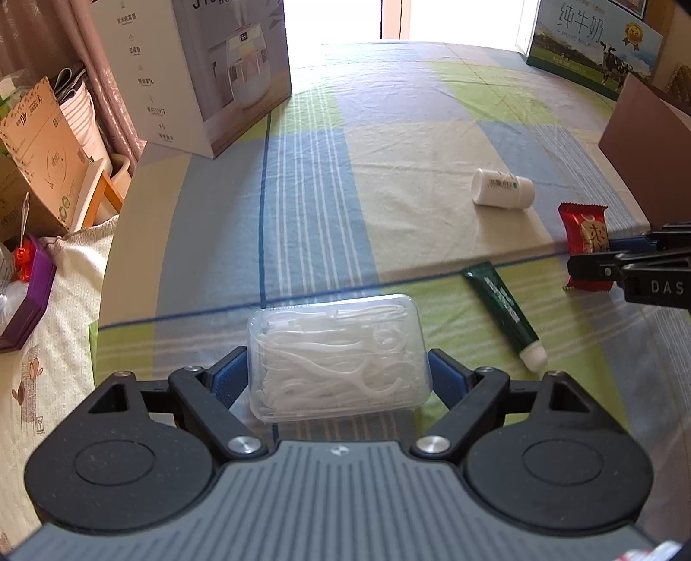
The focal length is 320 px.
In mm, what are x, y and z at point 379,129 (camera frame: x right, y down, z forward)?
(38, -136, 278)

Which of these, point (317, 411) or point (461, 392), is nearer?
point (461, 392)

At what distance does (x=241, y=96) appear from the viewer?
248 millimetres

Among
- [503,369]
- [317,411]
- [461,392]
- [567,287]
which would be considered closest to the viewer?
[461,392]

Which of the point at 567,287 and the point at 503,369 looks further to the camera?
the point at 567,287

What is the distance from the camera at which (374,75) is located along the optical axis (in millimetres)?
345

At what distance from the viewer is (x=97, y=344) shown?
172 mm

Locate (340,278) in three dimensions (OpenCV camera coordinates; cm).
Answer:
(0.1, 0.2, 19.6)

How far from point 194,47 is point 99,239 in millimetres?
597

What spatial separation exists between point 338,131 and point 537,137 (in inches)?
8.69

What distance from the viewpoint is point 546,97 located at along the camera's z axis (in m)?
0.342

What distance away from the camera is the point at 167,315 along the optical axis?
0.604 ft

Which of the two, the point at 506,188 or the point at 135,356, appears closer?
the point at 135,356

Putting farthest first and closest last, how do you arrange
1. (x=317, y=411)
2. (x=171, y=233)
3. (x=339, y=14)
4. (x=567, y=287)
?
1. (x=339, y=14)
2. (x=171, y=233)
3. (x=567, y=287)
4. (x=317, y=411)

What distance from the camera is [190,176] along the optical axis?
0.251 m

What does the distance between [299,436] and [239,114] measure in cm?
26.5

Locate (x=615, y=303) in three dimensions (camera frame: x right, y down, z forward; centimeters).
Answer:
(21.1, 2.2, 17.8)

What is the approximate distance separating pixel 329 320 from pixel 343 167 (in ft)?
0.501

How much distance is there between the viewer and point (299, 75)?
1.147 feet

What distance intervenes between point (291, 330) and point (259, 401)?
0.034 m

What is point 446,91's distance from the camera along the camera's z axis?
1.072 feet

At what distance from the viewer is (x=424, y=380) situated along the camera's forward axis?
4.95 inches
